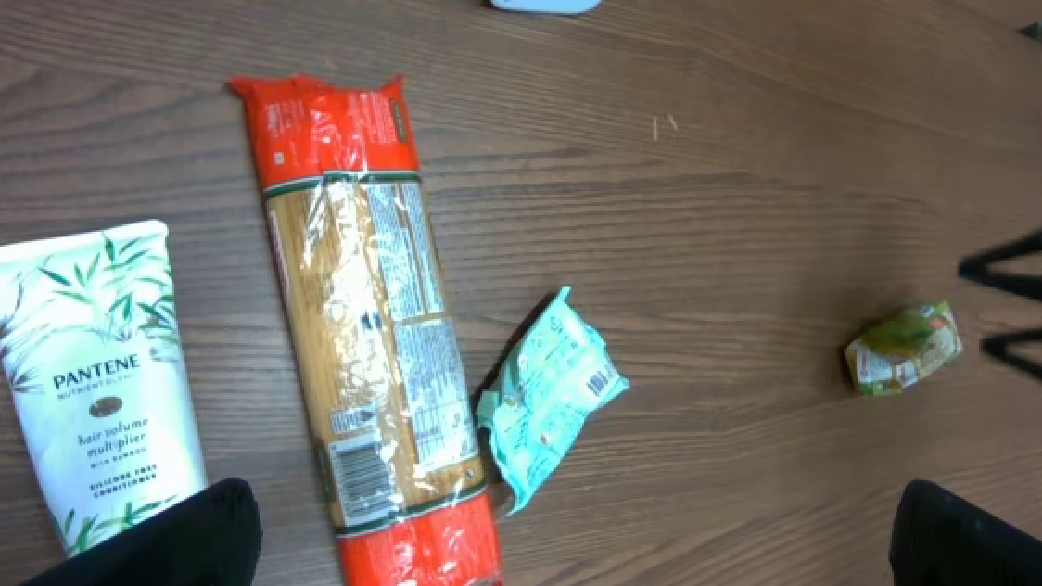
If a reach ended at the green tea packet @ (907,345) instead of the pale blue packet @ (557,382), which way must the arm go to fix it, left or right? left
Sliding the camera sideways to get the green tea packet @ (907,345) out of the shot quickest, which way should it move, right or left? left
